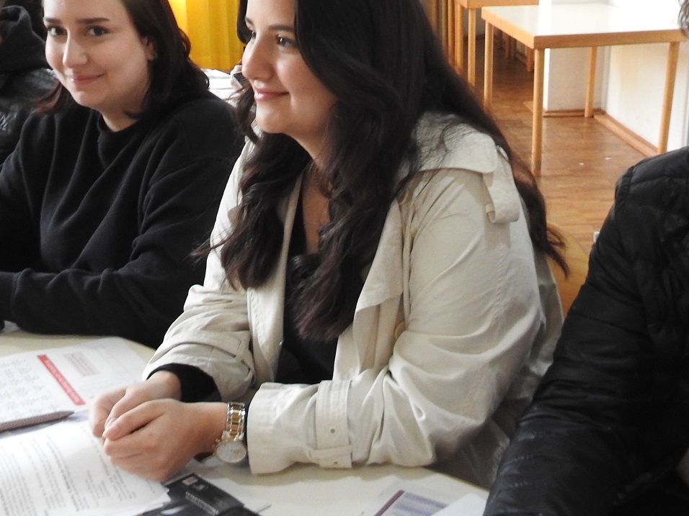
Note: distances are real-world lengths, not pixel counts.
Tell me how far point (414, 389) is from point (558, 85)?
4.66 meters

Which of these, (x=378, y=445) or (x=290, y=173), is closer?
(x=378, y=445)

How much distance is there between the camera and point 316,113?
1.12 m

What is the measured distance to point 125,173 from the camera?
5.37 feet

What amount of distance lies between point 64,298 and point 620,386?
0.83 m

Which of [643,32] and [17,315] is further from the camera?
[643,32]

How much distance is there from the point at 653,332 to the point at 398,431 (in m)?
0.29

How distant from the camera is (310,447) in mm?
957

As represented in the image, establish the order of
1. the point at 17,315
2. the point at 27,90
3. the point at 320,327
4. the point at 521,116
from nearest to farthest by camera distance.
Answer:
the point at 320,327 → the point at 17,315 → the point at 27,90 → the point at 521,116

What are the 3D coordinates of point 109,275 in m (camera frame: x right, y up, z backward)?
(-0.36, -0.03, -1.40)

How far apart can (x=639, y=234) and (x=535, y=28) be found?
9.22ft

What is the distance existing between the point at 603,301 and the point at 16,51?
5.07 feet

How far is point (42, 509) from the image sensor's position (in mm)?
894

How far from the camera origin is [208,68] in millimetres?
6526

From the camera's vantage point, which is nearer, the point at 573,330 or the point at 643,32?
the point at 573,330

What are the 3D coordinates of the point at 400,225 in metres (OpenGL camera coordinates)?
(0.07, 0.04, -1.08)

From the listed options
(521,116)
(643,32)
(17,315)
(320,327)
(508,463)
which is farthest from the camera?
(521,116)

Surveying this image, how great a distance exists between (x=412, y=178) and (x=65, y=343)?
0.59 m

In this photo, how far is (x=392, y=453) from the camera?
0.96 metres

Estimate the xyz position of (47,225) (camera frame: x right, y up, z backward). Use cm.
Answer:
(-56, 6, -175)

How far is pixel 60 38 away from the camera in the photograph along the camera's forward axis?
1608mm

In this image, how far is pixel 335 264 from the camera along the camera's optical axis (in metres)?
1.10

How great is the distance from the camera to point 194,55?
6653 millimetres
